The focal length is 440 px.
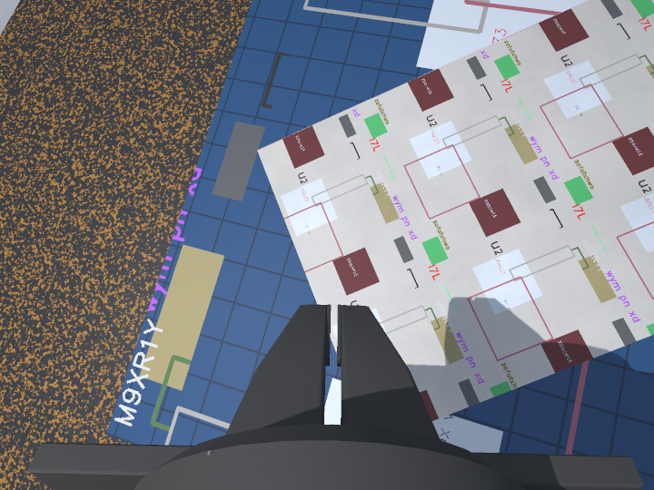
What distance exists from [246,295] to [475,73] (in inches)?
8.55

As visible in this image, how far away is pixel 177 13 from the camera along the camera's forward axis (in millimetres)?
350

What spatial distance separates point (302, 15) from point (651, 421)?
0.35 metres

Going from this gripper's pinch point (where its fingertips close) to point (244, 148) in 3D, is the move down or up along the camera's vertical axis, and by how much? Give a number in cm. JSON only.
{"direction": "up", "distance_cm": 8.9}

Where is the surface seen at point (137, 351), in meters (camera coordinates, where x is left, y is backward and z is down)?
(0.129, -0.299, 0.073)

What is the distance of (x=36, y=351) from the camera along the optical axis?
31.3 centimetres

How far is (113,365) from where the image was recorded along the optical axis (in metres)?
0.30

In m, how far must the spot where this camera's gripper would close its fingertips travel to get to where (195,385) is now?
0.20

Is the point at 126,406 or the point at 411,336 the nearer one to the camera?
the point at 411,336

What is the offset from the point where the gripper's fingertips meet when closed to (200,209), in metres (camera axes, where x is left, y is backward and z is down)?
(0.093, -0.181, -0.045)

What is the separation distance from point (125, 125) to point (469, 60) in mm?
258

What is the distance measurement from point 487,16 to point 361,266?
19.6 cm

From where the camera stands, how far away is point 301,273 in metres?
0.29

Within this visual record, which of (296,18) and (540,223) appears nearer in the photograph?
(540,223)

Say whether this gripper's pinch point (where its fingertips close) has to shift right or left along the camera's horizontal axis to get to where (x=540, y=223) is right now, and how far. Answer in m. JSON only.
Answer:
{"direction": "right", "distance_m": 0.131}

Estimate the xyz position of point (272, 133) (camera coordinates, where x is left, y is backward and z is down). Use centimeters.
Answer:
(3.9, -31.5, -8.0)

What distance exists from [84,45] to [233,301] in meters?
0.25

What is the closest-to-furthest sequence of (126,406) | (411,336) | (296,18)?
(411,336), (126,406), (296,18)

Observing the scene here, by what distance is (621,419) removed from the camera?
0.25m

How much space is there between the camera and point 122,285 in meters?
0.31

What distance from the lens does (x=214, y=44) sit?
0.34m

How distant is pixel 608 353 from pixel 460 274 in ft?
0.30

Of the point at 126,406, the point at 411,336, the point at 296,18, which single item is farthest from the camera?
the point at 296,18

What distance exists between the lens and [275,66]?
12.78 inches

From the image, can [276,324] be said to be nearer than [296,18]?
Yes

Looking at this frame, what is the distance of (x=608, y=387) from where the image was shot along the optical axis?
0.25 metres

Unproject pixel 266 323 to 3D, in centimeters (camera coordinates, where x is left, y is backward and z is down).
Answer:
(4.0, -28.9, 5.2)
